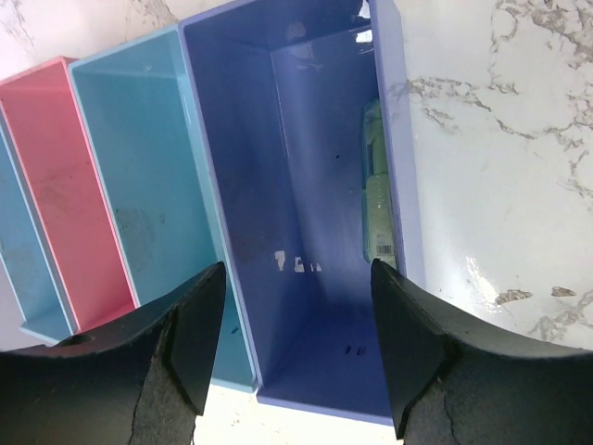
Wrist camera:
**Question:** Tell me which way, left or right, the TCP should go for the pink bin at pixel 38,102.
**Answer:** left

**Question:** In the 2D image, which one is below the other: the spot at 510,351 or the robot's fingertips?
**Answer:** the spot at 510,351

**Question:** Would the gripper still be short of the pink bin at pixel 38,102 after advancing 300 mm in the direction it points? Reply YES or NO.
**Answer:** NO

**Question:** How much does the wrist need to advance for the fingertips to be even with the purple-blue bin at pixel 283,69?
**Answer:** 110 mm

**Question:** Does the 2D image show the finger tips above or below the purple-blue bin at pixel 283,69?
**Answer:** below

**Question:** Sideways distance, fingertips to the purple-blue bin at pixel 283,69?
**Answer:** left 8 mm

